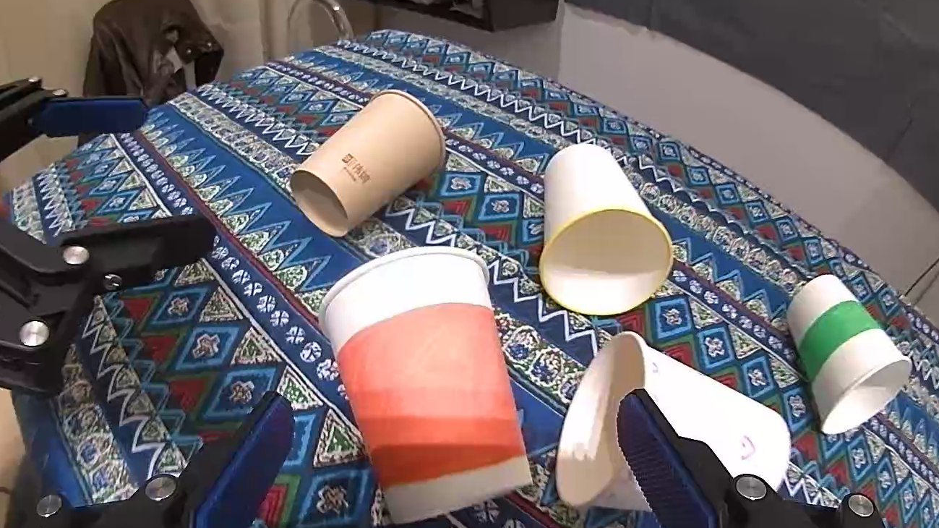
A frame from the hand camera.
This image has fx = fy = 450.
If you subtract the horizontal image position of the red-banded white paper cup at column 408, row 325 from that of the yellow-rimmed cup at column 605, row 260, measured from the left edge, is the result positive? yes
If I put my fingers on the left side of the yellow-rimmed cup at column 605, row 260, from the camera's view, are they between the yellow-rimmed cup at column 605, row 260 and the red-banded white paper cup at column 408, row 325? yes
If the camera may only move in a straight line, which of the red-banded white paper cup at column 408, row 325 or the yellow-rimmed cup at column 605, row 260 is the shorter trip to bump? the red-banded white paper cup
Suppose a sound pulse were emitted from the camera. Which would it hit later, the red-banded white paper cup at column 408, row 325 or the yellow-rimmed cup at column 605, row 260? the yellow-rimmed cup
